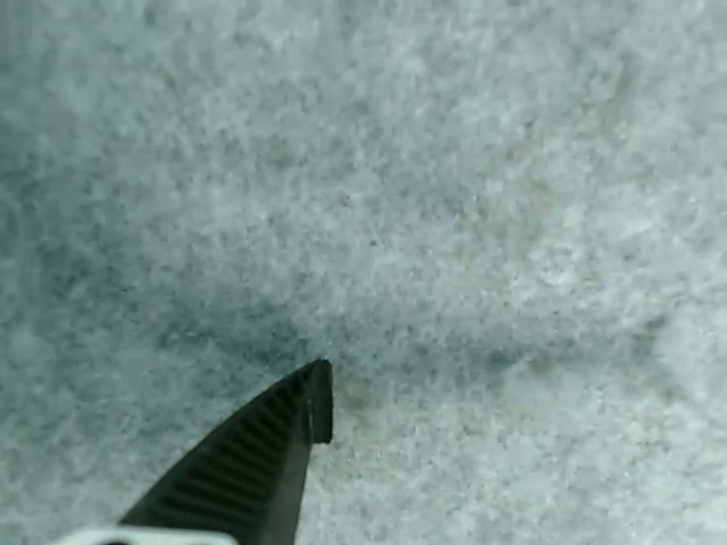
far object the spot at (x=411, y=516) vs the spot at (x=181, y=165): the spot at (x=411, y=516)
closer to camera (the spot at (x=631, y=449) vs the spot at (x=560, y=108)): the spot at (x=560, y=108)
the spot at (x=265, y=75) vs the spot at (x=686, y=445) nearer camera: the spot at (x=265, y=75)
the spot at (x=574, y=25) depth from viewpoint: 10.6 cm
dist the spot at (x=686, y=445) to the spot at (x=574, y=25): 10.6 cm
